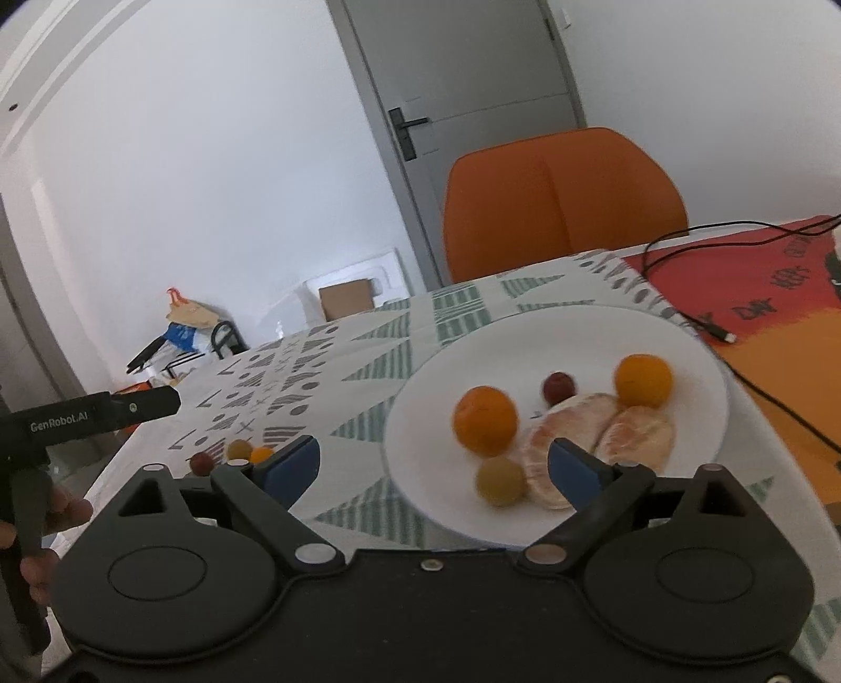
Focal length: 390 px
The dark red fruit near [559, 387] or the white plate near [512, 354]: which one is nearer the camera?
the dark red fruit
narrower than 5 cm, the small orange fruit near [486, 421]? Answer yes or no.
yes
